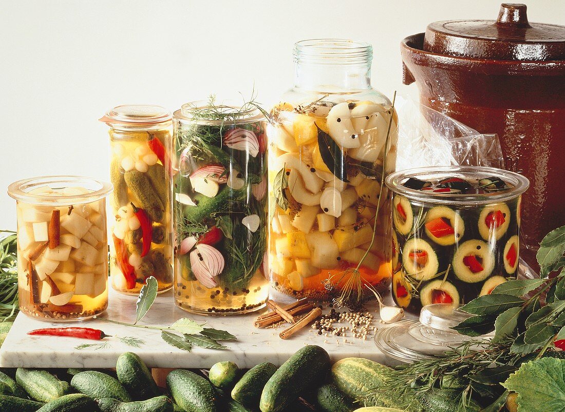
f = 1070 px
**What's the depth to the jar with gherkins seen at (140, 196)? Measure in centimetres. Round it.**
118 centimetres

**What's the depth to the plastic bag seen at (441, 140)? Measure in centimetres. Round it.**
125 centimetres

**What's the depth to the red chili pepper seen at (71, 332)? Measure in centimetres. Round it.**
112 centimetres

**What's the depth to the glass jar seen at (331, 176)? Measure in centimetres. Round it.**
116 centimetres

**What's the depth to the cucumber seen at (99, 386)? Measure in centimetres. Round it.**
103 centimetres

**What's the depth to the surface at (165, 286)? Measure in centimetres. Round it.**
124 centimetres

